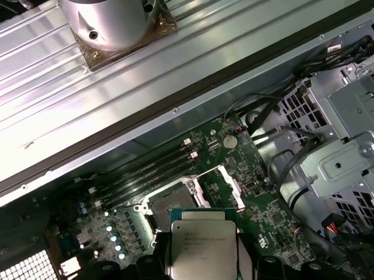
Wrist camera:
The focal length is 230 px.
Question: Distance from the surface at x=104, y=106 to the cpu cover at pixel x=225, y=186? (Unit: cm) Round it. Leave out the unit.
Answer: 22

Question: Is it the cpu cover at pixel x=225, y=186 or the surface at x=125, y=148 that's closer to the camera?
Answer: surface at x=125, y=148

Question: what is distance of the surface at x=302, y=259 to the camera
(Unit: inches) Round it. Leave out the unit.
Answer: 12

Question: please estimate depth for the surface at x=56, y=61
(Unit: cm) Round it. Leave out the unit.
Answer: 39

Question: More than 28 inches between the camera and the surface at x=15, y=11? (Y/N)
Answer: N

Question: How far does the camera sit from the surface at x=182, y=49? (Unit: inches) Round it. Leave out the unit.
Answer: 15

